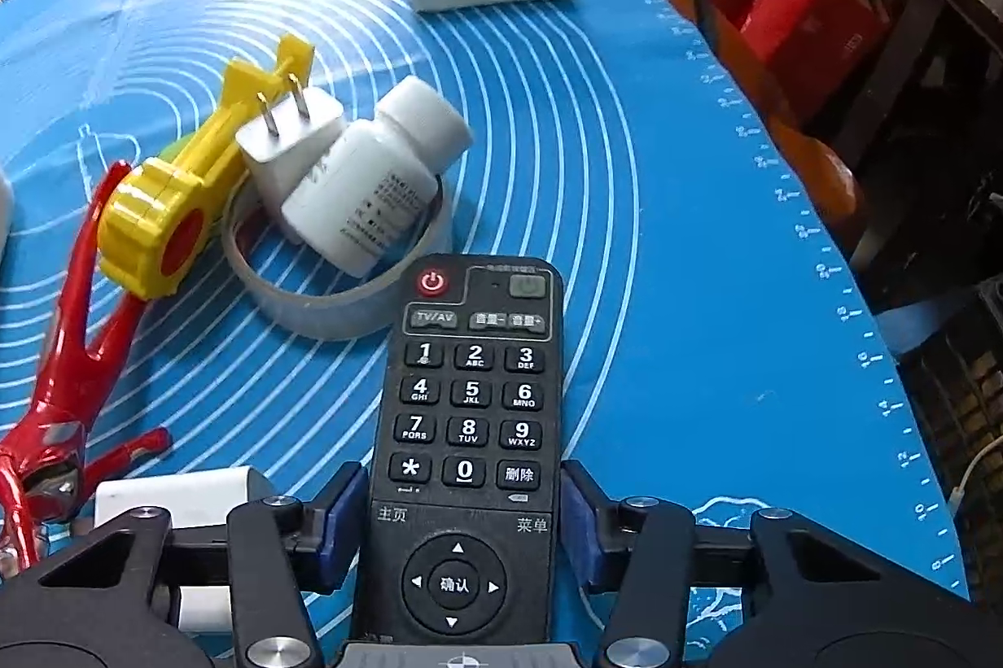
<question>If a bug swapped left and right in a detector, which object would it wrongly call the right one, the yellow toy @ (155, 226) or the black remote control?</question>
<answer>The yellow toy</answer>
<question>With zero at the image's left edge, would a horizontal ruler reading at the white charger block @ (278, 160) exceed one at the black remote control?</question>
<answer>No</answer>
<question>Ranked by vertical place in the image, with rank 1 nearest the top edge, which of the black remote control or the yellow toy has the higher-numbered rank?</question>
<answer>The black remote control</answer>
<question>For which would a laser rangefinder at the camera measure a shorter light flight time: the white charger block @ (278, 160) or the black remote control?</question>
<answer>The black remote control</answer>
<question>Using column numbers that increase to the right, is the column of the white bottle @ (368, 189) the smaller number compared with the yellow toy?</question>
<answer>No</answer>
